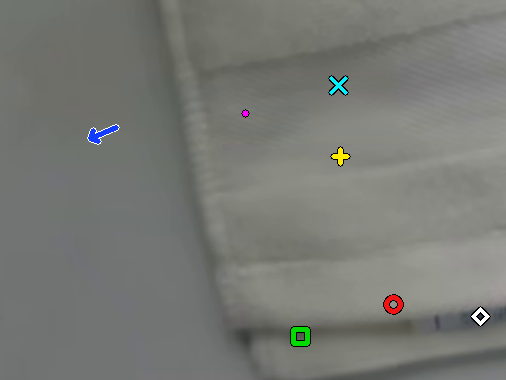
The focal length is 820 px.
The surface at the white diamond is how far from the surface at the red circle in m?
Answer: 0.021 meters.
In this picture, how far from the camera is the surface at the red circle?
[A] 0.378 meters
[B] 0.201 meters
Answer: B
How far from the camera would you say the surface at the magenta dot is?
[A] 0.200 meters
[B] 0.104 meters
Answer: A
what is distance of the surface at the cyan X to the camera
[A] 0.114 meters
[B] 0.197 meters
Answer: B
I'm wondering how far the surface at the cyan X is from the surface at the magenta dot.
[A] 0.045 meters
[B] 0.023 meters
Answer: B
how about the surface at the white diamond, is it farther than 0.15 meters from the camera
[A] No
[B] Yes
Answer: B
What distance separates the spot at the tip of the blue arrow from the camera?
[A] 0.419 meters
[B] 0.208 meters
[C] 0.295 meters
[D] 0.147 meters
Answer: B
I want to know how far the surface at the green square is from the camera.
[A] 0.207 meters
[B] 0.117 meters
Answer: A
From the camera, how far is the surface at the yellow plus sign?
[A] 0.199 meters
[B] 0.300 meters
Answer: A
